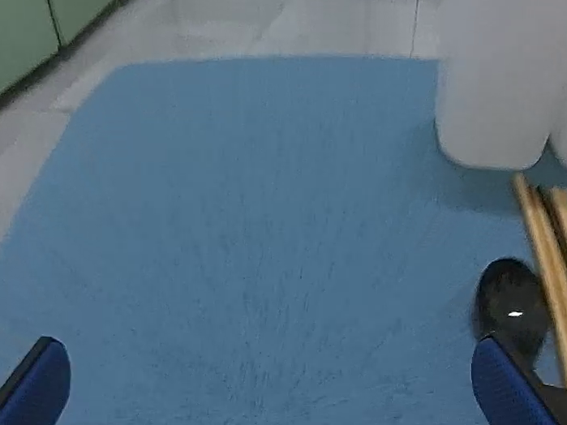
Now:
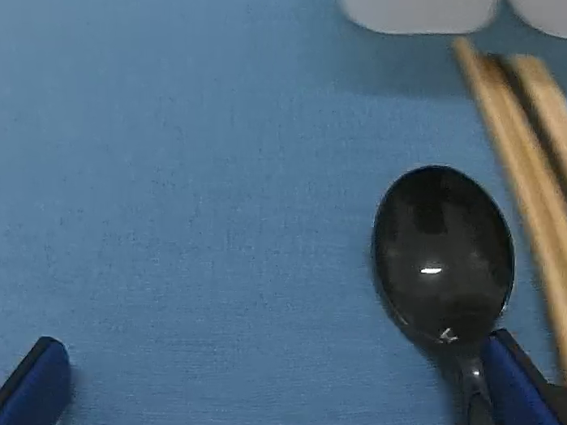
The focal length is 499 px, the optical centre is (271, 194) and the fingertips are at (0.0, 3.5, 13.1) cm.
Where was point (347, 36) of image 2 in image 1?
[441, 165]
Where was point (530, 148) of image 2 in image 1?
[554, 248]
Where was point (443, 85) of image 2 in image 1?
[503, 206]
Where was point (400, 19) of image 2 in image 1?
[479, 157]
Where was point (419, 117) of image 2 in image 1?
[484, 226]
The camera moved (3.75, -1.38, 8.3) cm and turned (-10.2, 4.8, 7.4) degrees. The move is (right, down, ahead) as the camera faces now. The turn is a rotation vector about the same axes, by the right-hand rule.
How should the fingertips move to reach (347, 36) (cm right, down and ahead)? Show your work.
Same point in image 1: (441, 165)
Lens distortion: too large to triangulate
Estimated depth ≈ 17.5 cm
Right of the camera ≈ 2.8 cm
Down from the camera ≈ -5.8 cm
From the fingertips = (right, down, depth) - fingertips = (2.8, -5.8, 17.5) - (0.0, 3.5, 13.1) = (2.8, -9.3, 4.4) cm
Between the fingers? no
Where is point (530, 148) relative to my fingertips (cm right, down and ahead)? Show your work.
Same point in image 1: (554, 248)
Lens distortion: too large to triangulate
Estimated depth ≈ 13.6 cm
Right of the camera ≈ 7.8 cm
Down from the camera ≈ -1.4 cm
From the fingertips = (right, down, depth) - fingertips = (7.8, -1.4, 13.6) - (0.0, 3.5, 13.1) = (7.8, -4.9, 0.5) cm
Between the fingers? no
